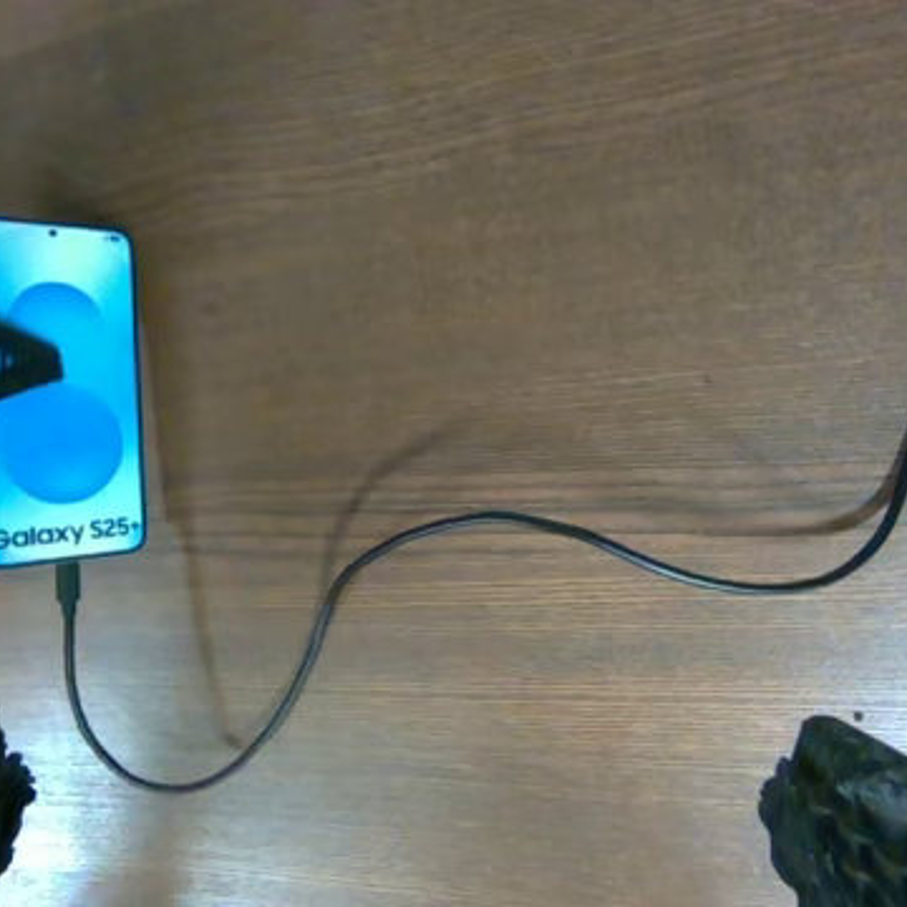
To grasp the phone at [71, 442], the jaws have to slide left.
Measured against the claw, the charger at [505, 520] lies right.
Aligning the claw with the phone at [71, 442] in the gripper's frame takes 6.2 inches left and 3.3 inches down.
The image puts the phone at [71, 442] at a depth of 15.1 inches.
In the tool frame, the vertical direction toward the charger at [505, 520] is down.
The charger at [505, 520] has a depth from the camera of 14.6 inches.
